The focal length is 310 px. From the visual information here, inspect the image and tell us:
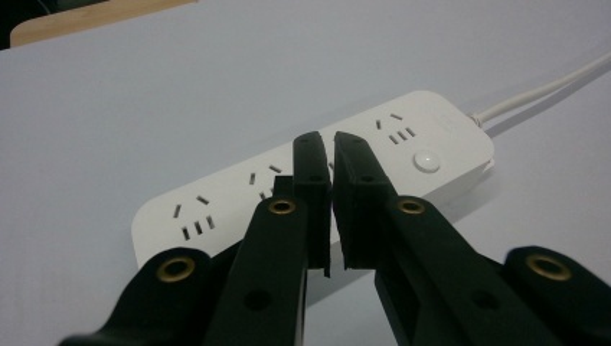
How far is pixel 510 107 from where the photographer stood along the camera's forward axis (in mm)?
221

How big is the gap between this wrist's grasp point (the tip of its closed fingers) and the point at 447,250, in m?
0.055

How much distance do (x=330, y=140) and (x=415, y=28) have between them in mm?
211

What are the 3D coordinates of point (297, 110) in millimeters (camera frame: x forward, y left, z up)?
(249, 6, 50)

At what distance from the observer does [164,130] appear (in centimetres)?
23.9

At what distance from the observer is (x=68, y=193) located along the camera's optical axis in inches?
8.11

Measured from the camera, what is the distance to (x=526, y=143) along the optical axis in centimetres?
22.5

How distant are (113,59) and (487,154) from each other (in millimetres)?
326

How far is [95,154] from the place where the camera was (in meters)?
0.225

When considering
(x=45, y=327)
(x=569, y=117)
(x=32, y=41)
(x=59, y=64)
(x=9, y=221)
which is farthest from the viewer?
(x=32, y=41)

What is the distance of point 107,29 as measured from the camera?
0.329m

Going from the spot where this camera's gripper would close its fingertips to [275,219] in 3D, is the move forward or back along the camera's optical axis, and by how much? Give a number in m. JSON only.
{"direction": "back", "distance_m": 0.041}

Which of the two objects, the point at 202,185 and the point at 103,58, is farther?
the point at 103,58

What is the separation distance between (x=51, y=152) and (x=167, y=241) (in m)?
0.151

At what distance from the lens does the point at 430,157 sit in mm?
176

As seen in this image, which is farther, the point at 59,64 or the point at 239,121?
the point at 59,64

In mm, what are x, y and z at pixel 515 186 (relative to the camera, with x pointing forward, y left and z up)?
(203, -137, -9)

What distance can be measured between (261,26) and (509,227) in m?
0.287

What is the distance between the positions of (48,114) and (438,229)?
30.7cm

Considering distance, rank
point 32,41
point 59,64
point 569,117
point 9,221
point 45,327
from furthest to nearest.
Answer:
point 32,41 > point 59,64 > point 569,117 > point 9,221 > point 45,327

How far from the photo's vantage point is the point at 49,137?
236mm

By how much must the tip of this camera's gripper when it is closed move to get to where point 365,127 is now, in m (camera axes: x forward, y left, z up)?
(0.081, -0.027, 0.030)

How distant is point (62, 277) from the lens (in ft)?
0.568

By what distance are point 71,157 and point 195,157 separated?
0.091 m

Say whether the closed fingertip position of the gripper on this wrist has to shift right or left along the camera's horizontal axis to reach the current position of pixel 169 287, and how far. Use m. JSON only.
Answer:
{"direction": "left", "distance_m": 0.034}

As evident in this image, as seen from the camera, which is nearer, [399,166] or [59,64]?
[399,166]

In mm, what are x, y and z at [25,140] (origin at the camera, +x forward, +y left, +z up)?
(235, 213, 25)
